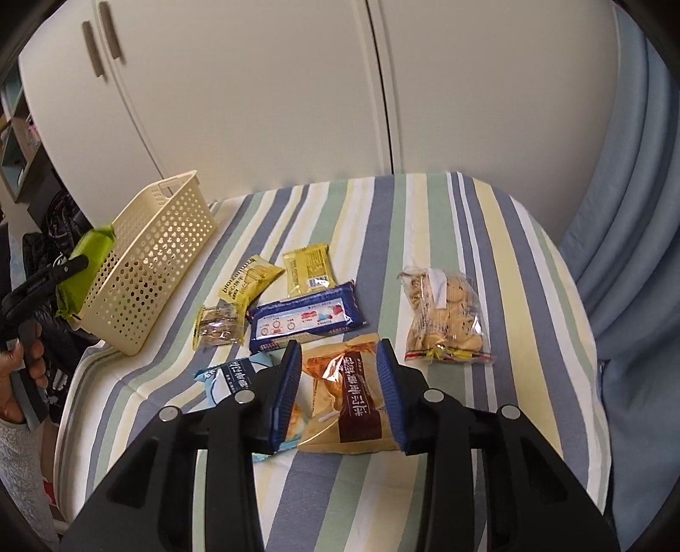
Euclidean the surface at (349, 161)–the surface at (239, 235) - 8.1 inches
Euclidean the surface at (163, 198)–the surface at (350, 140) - 14.0 inches
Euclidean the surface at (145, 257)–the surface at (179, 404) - 7.7 inches
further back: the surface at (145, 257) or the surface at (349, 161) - the surface at (349, 161)
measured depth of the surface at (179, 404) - 7.4 inches
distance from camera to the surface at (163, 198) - 15.6 inches
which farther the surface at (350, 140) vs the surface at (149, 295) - the surface at (350, 140)
